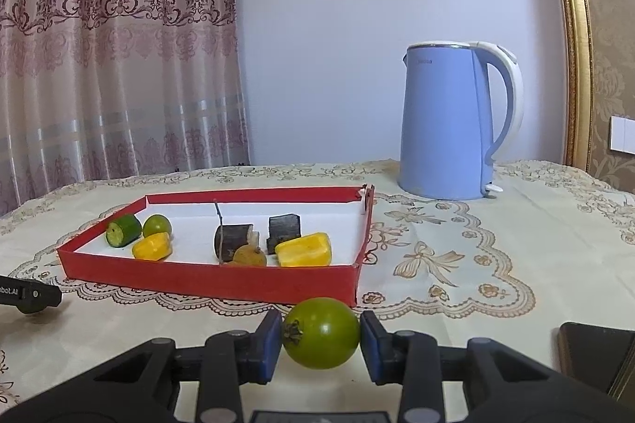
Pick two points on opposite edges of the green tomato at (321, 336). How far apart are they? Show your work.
Physical size ≈ 2.8 cm
Edges: (319, 297), (323, 369)
Size in pixels = √((323 - 319)² + (369 - 297)²) = 72 px
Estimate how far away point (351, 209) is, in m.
0.411
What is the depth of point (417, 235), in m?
0.359
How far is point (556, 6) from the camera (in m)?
0.645
